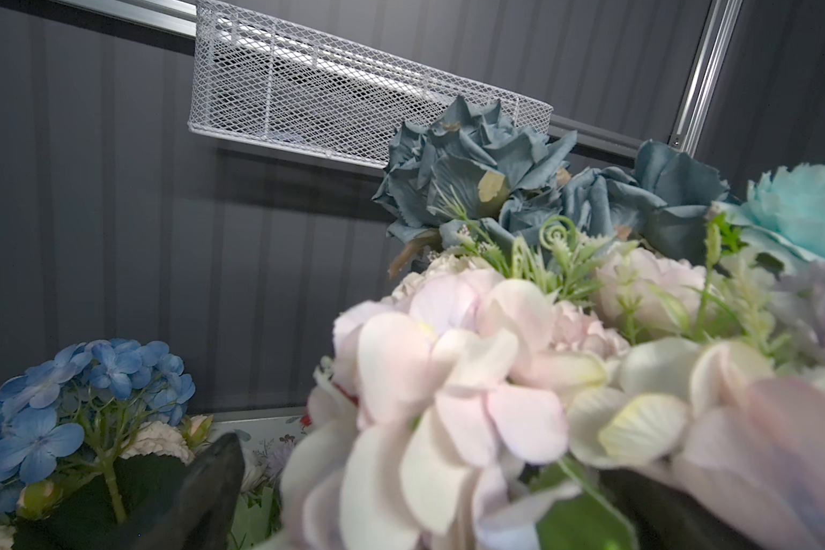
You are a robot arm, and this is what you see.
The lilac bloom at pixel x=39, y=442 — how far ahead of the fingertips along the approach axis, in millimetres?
120 mm.
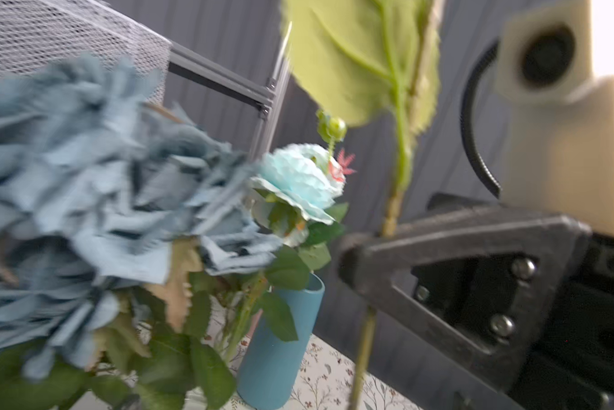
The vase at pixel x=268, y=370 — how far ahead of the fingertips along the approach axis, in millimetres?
264 mm.
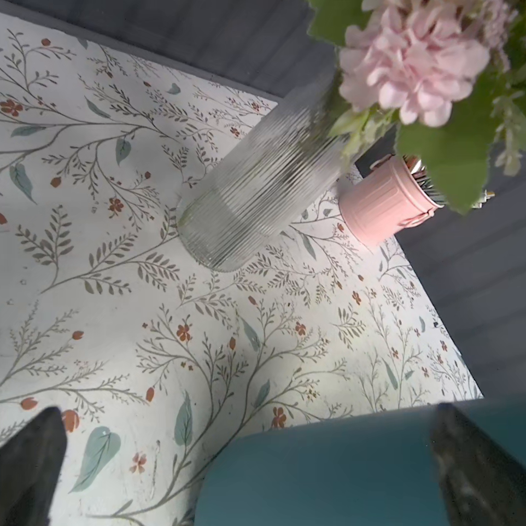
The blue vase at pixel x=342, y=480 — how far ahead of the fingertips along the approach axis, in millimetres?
37 mm.
